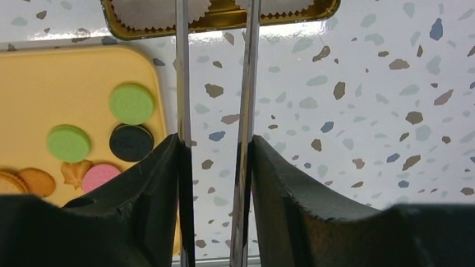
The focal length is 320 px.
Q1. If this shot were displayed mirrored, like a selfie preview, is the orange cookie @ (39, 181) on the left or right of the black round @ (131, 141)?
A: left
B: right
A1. B

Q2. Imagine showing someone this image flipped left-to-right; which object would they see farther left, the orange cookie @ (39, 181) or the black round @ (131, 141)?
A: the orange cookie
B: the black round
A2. B

